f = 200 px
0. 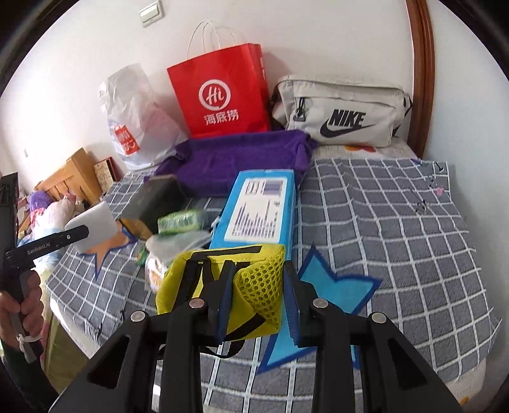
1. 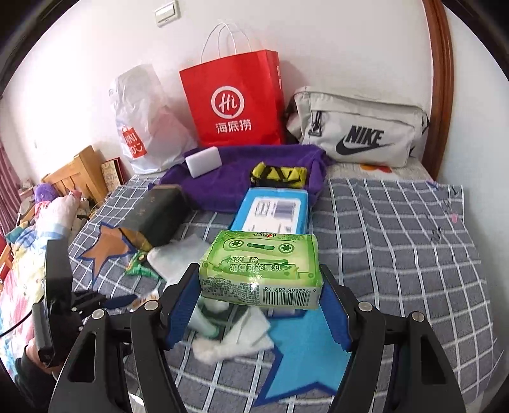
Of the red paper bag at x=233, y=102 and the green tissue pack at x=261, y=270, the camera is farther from the red paper bag.
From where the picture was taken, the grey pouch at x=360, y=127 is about 35.9cm away.
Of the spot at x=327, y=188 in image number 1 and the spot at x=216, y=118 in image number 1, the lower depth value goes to the spot at x=327, y=188 in image number 1.
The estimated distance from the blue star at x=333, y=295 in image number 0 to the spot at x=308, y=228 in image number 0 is 10.9cm.
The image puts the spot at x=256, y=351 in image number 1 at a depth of 16.5cm.
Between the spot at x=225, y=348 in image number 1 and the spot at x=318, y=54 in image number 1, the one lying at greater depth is the spot at x=318, y=54 in image number 1.
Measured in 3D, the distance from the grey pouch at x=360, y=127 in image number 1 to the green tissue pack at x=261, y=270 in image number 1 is 40.6cm.
